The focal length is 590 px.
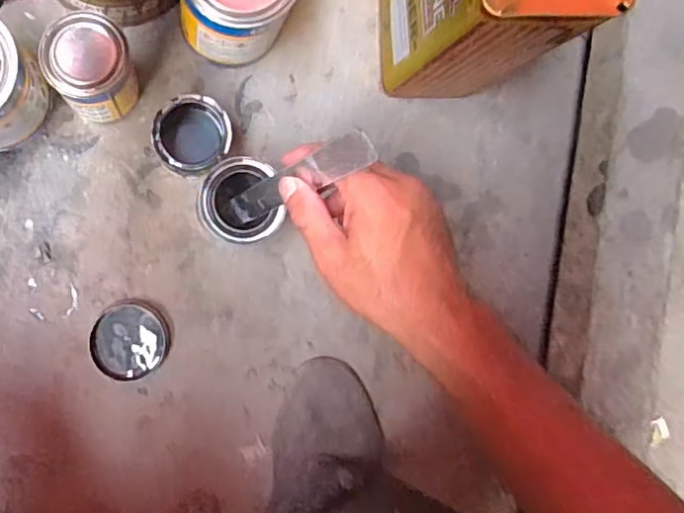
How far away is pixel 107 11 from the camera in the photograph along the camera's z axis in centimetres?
51.3

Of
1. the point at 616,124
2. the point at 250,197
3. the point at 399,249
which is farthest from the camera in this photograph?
the point at 616,124

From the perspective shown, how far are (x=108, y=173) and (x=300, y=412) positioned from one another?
1.007 ft

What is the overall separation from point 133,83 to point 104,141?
0.221ft

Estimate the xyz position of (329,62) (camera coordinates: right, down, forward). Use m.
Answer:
(-0.016, -0.211, 0.632)

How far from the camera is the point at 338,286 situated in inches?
15.43

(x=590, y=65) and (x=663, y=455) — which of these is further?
(x=663, y=455)

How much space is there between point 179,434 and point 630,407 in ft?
1.383

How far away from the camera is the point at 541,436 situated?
0.343 meters

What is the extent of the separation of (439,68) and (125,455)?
0.477 m

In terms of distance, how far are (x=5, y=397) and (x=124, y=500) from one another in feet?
0.512

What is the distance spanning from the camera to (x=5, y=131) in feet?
1.570

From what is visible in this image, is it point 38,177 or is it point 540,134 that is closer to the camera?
point 38,177

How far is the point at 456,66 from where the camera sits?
53.6 cm

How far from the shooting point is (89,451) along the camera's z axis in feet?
1.892

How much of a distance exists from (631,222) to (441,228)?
0.288 m

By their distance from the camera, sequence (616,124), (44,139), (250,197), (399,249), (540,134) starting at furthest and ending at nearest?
(540,134), (616,124), (44,139), (250,197), (399,249)

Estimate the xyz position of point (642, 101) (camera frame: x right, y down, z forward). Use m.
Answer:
(0.273, -0.149, 0.604)

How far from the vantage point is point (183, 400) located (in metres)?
0.608

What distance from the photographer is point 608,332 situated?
24.02 inches

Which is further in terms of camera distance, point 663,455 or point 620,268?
point 663,455

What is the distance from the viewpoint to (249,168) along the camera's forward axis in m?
0.483

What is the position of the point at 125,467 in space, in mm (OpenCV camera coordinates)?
(-219, 209, 588)
